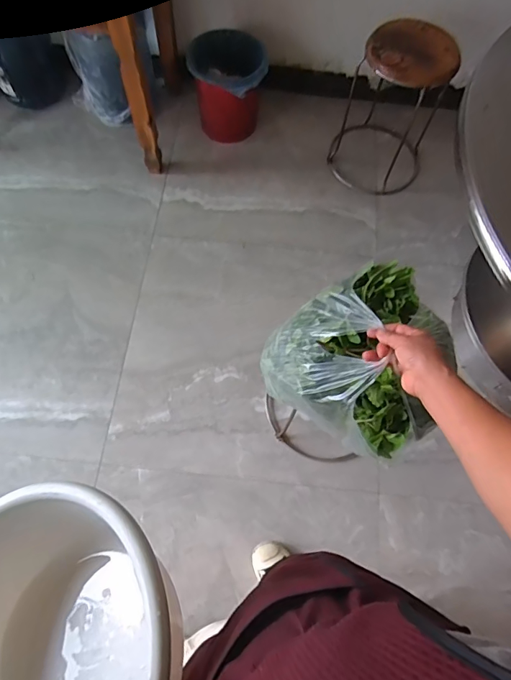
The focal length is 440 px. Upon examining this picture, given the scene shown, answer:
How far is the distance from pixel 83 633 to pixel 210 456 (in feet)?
2.427

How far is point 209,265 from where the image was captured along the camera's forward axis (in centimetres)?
153.8

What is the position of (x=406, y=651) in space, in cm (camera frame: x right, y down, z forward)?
(7.2, 14.9, 21.1)

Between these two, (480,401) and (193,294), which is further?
(193,294)

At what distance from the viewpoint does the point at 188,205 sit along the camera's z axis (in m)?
1.683

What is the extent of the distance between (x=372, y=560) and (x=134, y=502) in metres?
0.674

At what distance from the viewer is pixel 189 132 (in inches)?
69.79

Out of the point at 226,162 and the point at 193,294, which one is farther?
the point at 226,162

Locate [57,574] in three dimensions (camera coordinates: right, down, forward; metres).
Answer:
(-0.289, 0.342, 0.643)

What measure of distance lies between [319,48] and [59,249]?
1.334 metres

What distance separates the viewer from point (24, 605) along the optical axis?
602 mm

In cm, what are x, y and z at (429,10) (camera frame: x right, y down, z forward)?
(73.5, -139.5, 186.7)

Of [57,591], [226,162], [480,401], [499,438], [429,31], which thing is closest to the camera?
[499,438]

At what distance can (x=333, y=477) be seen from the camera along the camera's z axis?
4.146 feet

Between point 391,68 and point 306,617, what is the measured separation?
141.9 centimetres

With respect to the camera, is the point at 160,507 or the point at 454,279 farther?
the point at 454,279

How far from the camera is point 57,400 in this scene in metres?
1.332

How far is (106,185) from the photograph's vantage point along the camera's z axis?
1.645 metres

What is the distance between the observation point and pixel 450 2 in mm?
1819

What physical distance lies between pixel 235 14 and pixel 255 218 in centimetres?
76.5

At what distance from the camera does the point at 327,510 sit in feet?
4.105

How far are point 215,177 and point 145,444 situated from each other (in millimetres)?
982

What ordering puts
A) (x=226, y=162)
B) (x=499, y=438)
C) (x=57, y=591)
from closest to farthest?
(x=499, y=438) < (x=57, y=591) < (x=226, y=162)
